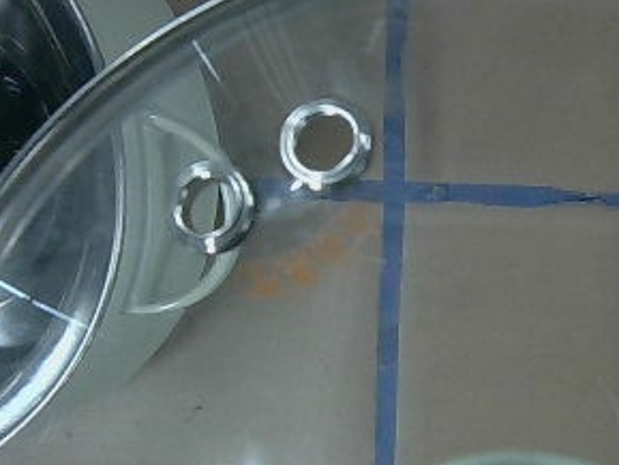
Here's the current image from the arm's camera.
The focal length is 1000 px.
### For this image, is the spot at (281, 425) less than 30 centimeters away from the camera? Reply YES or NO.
NO

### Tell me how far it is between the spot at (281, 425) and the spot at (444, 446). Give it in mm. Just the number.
80

